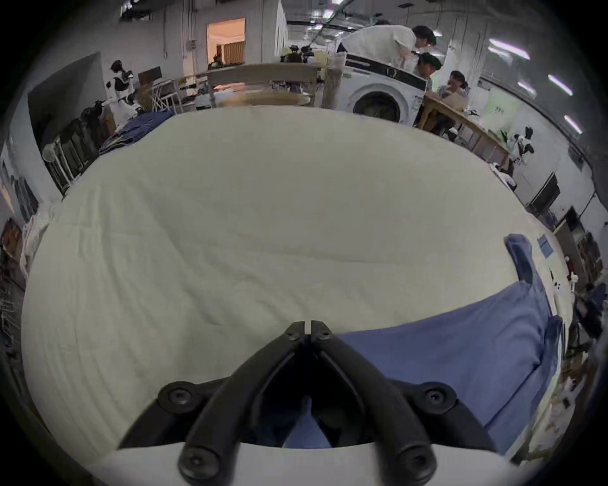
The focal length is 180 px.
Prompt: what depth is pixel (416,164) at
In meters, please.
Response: 0.342

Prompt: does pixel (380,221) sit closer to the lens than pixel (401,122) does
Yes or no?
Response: yes

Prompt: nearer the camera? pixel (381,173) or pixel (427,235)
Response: pixel (427,235)

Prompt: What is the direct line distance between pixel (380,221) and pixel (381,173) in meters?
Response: 0.128

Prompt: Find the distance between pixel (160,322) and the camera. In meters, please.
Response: 0.121

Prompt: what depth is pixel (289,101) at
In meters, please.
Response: 1.035

